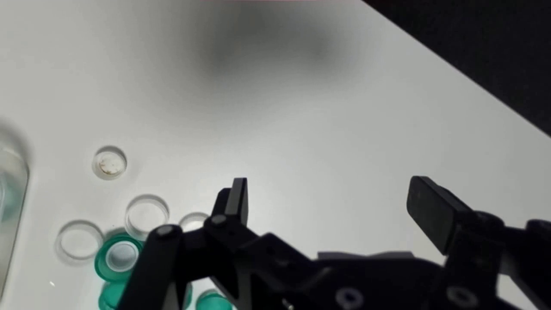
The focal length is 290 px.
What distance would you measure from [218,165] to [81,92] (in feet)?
0.446

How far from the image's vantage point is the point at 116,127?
27.0cm

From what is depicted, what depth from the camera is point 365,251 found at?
0.346 m

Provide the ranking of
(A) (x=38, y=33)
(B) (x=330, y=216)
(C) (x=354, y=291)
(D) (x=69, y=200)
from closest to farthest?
(C) (x=354, y=291) → (A) (x=38, y=33) → (D) (x=69, y=200) → (B) (x=330, y=216)

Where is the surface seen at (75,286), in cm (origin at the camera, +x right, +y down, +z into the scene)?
(-19.5, 13.1, 29.5)

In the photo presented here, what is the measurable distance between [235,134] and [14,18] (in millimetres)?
202

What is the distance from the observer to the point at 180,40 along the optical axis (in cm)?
26.4

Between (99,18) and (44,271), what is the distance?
24.4cm

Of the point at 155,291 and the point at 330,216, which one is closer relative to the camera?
the point at 155,291

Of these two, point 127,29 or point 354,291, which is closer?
point 354,291

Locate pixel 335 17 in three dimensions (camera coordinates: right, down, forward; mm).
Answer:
(63, -133, 284)

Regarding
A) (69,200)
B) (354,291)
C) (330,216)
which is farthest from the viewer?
(330,216)

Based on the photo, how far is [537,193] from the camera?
374mm

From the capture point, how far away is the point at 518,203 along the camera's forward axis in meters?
0.372

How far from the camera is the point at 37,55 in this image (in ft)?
0.812

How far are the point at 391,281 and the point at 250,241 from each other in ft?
0.144

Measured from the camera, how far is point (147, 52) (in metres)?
0.262

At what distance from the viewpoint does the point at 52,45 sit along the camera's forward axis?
0.814 ft

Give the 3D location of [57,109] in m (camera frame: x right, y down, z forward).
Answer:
(-0.188, -0.040, 0.259)

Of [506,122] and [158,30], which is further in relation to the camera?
[506,122]

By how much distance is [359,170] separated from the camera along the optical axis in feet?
1.059

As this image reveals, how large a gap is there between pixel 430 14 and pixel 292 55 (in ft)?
0.514

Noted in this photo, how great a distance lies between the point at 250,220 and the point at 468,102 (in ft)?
0.898
